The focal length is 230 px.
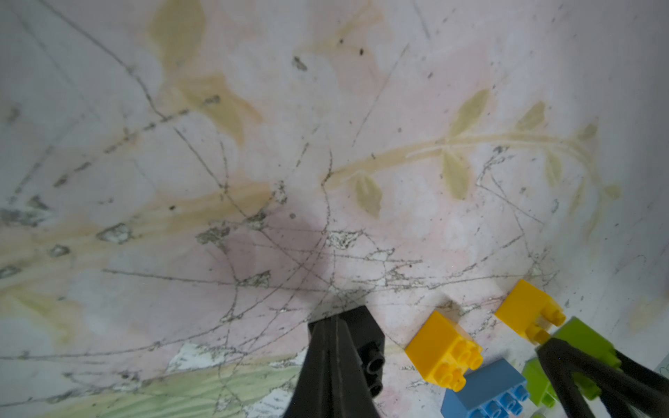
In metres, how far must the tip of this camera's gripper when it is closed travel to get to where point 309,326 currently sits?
0.020

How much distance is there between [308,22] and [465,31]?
65 millimetres

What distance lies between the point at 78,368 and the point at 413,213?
0.463ft

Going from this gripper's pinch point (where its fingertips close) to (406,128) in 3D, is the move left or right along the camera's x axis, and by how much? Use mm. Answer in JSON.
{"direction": "right", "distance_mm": 32}

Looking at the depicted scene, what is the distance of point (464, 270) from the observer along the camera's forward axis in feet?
0.467

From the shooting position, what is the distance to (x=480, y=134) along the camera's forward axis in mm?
113

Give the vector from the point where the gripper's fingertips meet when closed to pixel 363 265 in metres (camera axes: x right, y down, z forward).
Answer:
(0.016, -0.023, 0.018)

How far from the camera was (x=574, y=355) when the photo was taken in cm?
12.9

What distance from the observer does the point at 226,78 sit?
71 mm

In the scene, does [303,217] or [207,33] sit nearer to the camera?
[207,33]

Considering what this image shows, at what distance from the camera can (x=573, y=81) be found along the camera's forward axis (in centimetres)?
12.4

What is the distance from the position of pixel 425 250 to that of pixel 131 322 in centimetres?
12.9

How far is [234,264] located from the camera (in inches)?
3.53

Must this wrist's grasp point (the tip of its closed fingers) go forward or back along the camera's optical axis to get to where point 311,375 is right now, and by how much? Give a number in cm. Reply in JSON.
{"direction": "back", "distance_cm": 2.7}

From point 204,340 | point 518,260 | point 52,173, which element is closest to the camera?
point 52,173

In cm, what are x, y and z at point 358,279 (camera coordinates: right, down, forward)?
(1.4, 3.5, 11.4)

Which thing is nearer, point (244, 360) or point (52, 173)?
point (52, 173)

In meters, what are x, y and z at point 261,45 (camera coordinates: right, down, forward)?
(-0.021, -0.045, 0.071)

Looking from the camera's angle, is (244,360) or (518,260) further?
(518,260)

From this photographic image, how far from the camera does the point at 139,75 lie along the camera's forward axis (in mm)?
63

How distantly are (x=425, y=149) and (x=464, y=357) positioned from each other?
11.5 cm

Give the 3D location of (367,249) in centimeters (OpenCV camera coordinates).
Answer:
(1.7, 2.0, 11.0)

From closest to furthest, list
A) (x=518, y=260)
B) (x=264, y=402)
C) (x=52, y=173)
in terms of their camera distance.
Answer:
(x=52, y=173)
(x=264, y=402)
(x=518, y=260)

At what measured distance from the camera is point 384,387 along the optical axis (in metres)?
0.152

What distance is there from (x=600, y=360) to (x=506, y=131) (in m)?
0.133

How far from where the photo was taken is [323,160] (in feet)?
0.293
